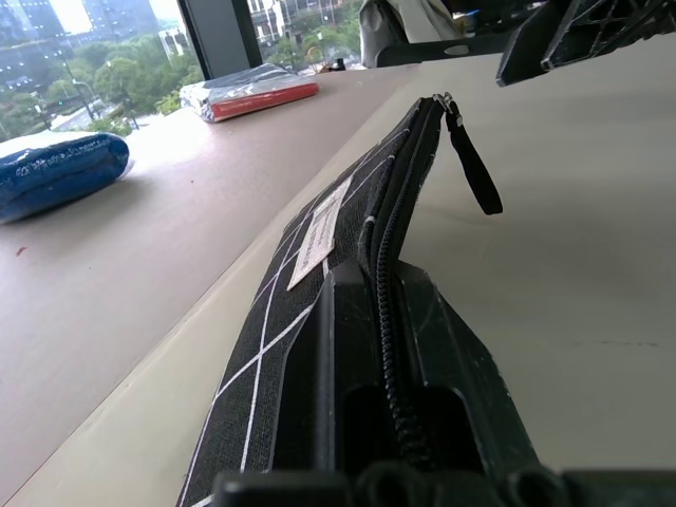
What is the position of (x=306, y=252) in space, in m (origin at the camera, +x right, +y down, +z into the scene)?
(-0.011, 0.000, 0.145)

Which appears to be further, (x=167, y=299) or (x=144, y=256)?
(x=144, y=256)

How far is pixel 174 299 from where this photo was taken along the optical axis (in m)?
0.25

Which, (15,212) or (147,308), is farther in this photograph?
(15,212)

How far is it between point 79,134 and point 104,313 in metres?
0.28

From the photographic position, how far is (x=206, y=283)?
0.26 metres

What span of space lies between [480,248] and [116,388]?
19.8cm

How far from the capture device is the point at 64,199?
415 millimetres

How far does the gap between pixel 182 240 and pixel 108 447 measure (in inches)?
6.59

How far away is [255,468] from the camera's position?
0.299ft

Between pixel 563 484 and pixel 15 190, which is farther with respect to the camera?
pixel 15 190

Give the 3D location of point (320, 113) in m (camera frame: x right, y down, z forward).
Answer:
(-0.021, -0.172, 0.515)

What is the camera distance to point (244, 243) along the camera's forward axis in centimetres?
28.9

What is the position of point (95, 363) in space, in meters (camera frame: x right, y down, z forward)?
(-0.126, 0.058, 0.215)

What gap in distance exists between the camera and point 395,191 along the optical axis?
0.10 meters

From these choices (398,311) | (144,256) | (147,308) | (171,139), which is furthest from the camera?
(171,139)

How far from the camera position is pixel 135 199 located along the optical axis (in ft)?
1.31

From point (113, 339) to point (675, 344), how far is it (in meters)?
0.26

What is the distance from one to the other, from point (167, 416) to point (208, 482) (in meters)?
0.07

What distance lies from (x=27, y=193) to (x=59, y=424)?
0.950 feet

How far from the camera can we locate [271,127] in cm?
50.4

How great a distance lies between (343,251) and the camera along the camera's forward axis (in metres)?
0.11

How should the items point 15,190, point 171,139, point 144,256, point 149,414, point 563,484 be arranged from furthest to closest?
point 171,139 → point 15,190 → point 144,256 → point 149,414 → point 563,484
